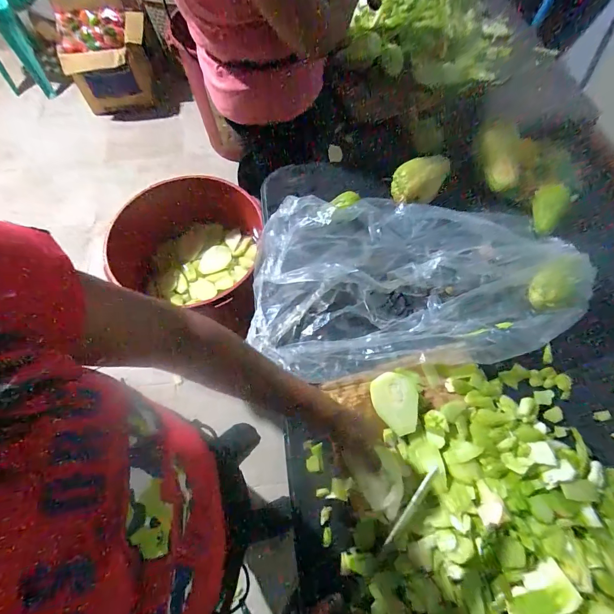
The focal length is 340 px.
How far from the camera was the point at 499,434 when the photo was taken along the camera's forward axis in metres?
0.555

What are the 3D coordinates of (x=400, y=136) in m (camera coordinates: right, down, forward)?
(0.259, -0.471, 0.943)

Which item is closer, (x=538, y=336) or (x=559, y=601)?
(x=559, y=601)

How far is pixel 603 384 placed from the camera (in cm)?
60.5

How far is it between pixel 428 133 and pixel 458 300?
558mm

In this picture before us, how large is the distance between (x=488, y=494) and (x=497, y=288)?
0.343 metres

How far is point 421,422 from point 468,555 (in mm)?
179

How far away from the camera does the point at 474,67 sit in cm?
101.9

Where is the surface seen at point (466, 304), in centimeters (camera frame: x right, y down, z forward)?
(29.0, -0.5, 62.0)

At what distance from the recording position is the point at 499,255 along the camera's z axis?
64.9 cm

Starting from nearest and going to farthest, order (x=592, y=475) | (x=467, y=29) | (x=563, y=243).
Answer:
1. (x=592, y=475)
2. (x=563, y=243)
3. (x=467, y=29)

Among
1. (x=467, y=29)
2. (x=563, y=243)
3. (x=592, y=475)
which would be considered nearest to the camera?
(x=592, y=475)

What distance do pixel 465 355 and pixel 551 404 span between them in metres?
0.164

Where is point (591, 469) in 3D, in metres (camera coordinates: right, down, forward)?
(0.444, 0.253, 0.531)

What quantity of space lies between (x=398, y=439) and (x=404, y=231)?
1.249ft

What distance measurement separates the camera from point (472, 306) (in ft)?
2.036

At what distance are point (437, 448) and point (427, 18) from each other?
1183 mm

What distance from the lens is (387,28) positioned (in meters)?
0.986

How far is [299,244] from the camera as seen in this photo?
2.081 feet

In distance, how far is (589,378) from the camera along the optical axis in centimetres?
60.8

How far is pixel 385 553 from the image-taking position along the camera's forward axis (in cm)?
49.2

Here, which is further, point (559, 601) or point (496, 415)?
point (496, 415)
